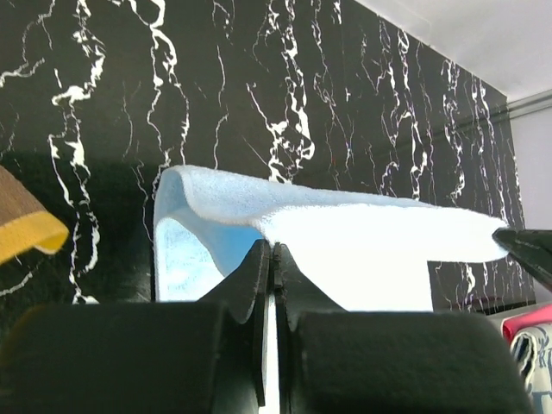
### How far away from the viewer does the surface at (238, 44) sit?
29 centimeters.

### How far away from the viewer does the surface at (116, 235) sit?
22 centimeters.

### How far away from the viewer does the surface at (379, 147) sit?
40 centimeters.

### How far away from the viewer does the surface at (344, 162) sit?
36 centimeters.

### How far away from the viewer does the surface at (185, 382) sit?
3 centimeters.

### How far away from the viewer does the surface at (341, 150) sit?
36 centimeters.

